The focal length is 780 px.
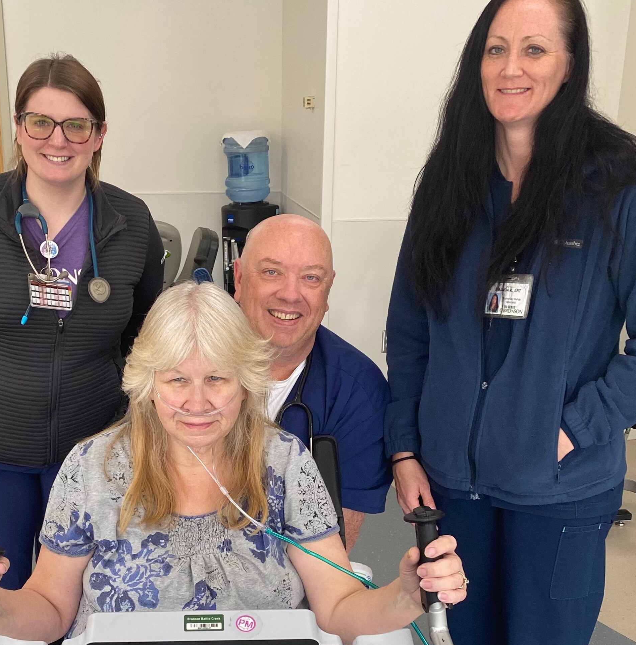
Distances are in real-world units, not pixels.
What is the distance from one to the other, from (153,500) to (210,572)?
16cm

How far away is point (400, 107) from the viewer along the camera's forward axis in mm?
3927

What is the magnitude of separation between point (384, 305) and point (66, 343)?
99.0 inches

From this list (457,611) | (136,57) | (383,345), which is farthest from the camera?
(136,57)

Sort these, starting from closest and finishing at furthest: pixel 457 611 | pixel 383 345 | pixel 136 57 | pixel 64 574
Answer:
1. pixel 64 574
2. pixel 457 611
3. pixel 383 345
4. pixel 136 57

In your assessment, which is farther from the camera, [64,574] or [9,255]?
[9,255]

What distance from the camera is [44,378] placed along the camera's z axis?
1794 mm

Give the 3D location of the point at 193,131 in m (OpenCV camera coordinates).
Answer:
(-0.90, -1.37, 5.64)

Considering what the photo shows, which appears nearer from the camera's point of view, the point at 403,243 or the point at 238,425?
the point at 238,425

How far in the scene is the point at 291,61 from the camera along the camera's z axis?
516 centimetres

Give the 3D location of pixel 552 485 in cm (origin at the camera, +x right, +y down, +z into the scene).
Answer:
(46, 32, 154)

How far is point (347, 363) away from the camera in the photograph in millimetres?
1870

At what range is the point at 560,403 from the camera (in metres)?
1.52

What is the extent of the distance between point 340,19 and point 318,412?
8.53 feet

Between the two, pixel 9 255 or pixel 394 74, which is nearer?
pixel 9 255

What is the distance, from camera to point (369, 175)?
158 inches

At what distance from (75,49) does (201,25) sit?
0.87 metres

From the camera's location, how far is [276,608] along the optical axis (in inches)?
48.2

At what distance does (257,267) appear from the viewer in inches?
75.3

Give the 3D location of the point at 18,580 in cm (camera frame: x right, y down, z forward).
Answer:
(-72, 62, 186)

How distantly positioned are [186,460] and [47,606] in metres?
0.35

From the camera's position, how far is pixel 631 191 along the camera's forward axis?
1474 millimetres

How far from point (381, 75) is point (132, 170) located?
2413 millimetres
